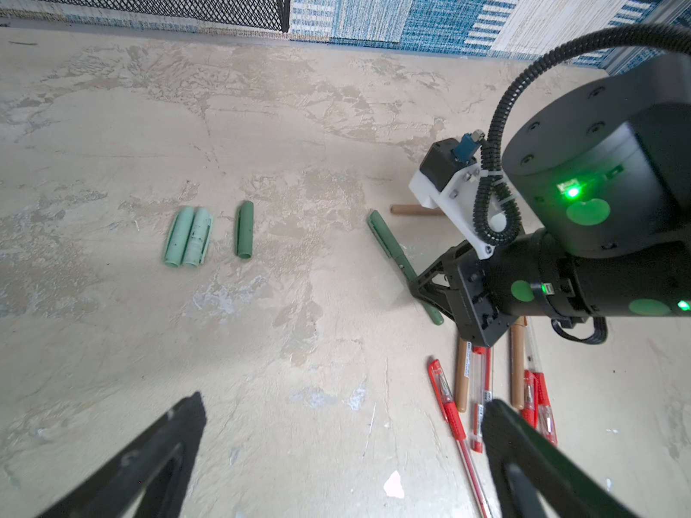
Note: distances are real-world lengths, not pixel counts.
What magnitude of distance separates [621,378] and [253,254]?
1.452 ft

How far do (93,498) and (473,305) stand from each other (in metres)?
0.213

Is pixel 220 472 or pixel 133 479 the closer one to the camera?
pixel 133 479

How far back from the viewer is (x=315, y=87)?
1.341 ft

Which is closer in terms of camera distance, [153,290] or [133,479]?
[133,479]

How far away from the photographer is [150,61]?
0.356 metres

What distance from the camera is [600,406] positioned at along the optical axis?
328mm

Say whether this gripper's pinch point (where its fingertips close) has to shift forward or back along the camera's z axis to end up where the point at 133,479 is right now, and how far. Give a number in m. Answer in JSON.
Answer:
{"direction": "back", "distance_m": 0.030}

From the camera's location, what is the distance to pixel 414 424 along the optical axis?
27.3cm

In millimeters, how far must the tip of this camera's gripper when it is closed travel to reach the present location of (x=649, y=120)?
155

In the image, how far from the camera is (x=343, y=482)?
0.796 feet

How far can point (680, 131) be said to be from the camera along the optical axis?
109 mm

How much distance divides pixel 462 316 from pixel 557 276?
6.7 centimetres

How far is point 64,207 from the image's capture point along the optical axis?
0.877ft

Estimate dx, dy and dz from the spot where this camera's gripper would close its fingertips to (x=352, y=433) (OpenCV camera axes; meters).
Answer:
(0.007, 0.094, 0.162)

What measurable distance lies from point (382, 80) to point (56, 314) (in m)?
0.476

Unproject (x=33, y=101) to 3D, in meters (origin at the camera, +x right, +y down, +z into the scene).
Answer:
(-0.332, -0.157, 0.299)

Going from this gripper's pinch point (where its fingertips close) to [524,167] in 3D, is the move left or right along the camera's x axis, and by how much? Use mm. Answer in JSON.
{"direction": "right", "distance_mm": 91}

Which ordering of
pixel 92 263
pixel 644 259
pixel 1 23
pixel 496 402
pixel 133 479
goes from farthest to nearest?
1. pixel 1 23
2. pixel 92 263
3. pixel 644 259
4. pixel 496 402
5. pixel 133 479

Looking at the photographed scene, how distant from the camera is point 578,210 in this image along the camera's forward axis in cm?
13.6

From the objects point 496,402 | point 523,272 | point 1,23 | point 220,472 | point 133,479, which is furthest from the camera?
point 1,23

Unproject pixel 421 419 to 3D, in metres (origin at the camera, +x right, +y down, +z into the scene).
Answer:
(0.070, 0.140, 0.276)

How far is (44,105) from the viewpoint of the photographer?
0.300 metres

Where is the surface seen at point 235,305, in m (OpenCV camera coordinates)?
(-0.104, 0.040, 0.272)

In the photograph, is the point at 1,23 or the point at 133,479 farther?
the point at 1,23

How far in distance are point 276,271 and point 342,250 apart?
75mm

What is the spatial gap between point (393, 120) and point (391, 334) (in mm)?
291
